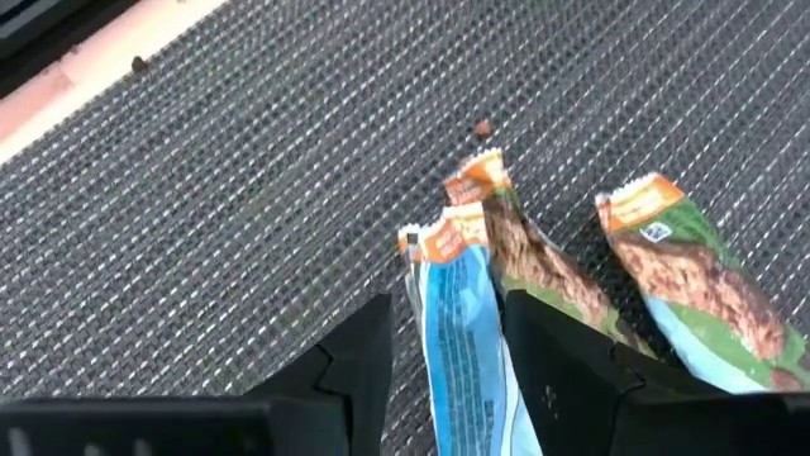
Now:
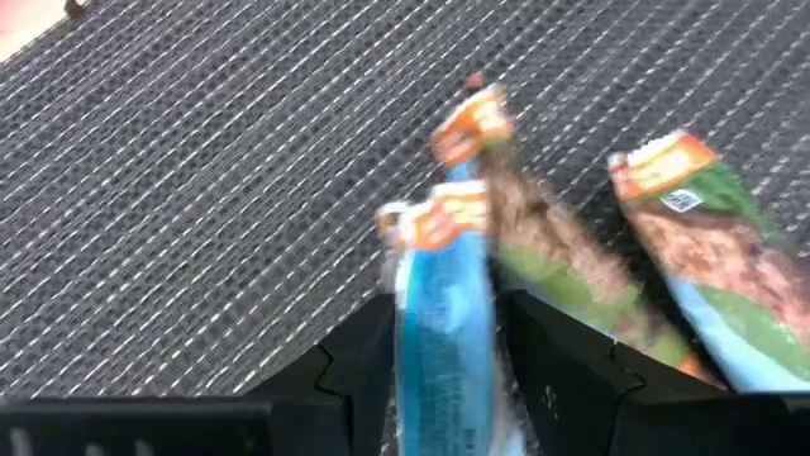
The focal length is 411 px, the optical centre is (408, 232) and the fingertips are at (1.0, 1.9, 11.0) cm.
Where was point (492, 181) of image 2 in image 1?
[501, 221]
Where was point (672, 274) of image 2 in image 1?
[648, 293]
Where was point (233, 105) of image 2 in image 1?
[276, 147]
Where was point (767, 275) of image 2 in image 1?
[725, 294]
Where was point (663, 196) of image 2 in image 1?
[641, 228]
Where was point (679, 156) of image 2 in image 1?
[653, 194]
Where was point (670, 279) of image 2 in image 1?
[646, 297]
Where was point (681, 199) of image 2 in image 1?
[655, 231]
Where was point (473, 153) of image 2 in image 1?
[484, 197]
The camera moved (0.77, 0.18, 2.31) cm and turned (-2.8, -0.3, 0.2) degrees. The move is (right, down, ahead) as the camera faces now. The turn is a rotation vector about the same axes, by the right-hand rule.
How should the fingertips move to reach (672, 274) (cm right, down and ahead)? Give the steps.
Match in image 1: (648, 293)
Lens distortion: small
With the camera's turn undone = (648, 293) rotated by (2.8, 0.3, -0.2) degrees = (650, 272)
Shift in x = 650 - 672 = -22 px
Pixels from centre = 650 - 408 = 242 px
Depth = (focal length * move right - pixels from centre * move ahead) / shift = (411 * 0.77 - 242 * 2.31) / (-22) = (316.47 - 559.02) / (-22) = -242.55 / (-22) = 11.0 cm
Right of the camera = (x - centre x) * depth / focal length = (672 - 408) * 11.0 / 411 = 7.1 cm
Down from the camera = (y - centre y) * depth / focal length = (274 - 232) * 11.0 / 411 = 1.1 cm
From the fingertips = (right, down, depth) - fingertips = (7.1, 1.1, 11.0) - (1.0, 1.9, 11.0) = (6.1, -0.8, 0.0) cm
Between the fingers? no
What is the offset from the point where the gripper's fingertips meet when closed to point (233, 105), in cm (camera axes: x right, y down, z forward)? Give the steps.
Match in image 1: (276, 147)
Lens distortion: small
With the camera's turn undone = (276, 147) rotated by (2.8, 0.3, -0.2) degrees = (277, 126)
Shift in x = 277 - 233 = 44 px
Pixels from centre = 277 - 408 = -131 px
Depth = (focal length * move right - pixels from centre * move ahead) / shift = (411 * 0.77 - (-131) * 2.31) / 44 = (316.47 - (-302.61)) / 44 = 619.08 / 44 = 14.1 cm
Right of the camera = (x - centre x) * depth / focal length = (233 - 408) * 14.1 / 411 = -6.0 cm
Down from the camera = (y - centre y) * depth / focal length = (105 - 232) * 14.1 / 411 = -4.4 cm
From the fingertips = (right, down, depth) - fingertips = (-6.0, -4.4, 14.1) - (1.0, 1.9, 11.0) = (-7.0, -6.3, 3.1) cm
Between the fingers? no
